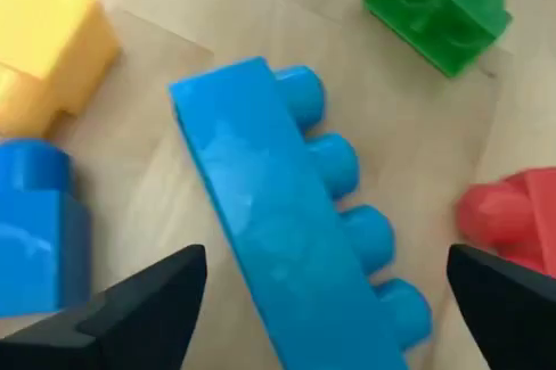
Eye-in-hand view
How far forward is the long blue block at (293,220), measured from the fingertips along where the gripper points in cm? about 2.1cm
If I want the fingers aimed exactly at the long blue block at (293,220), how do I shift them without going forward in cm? left by 0.9cm / up by 0.5cm
